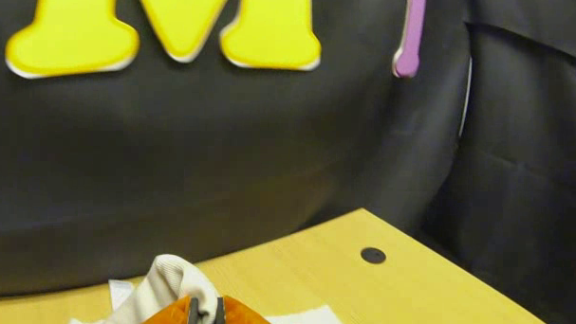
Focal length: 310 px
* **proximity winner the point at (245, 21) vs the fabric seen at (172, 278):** the fabric seen at (172, 278)
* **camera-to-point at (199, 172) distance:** 13 inches
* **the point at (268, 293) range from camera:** 16 inches
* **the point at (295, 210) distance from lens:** 20 inches
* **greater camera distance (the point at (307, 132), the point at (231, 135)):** the point at (307, 132)
